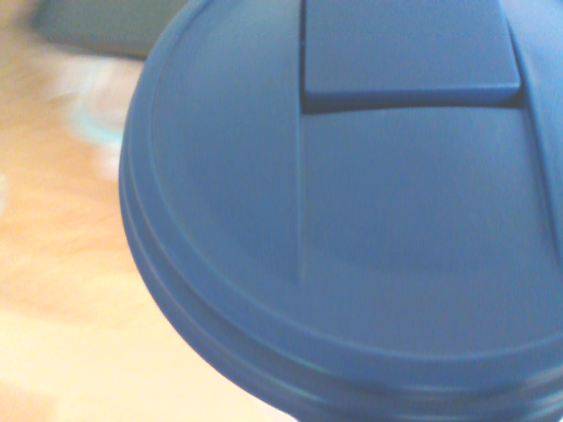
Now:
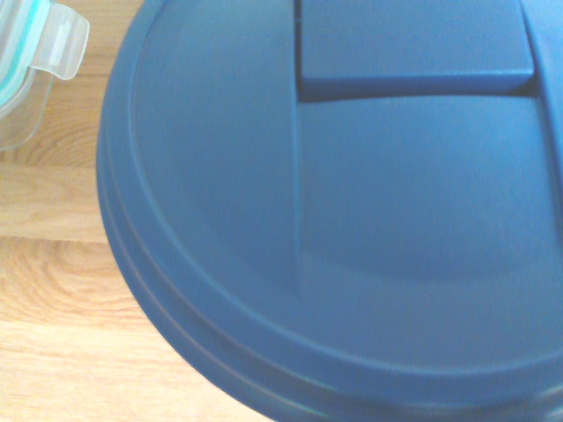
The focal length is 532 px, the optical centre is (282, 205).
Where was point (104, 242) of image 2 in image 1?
hidden
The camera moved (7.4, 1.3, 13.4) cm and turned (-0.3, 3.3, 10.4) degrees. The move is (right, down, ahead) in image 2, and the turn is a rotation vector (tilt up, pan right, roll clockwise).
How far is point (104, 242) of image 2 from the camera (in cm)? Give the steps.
Same point in image 1: hidden, so can't triangulate
Depth ≈ 33.4 cm
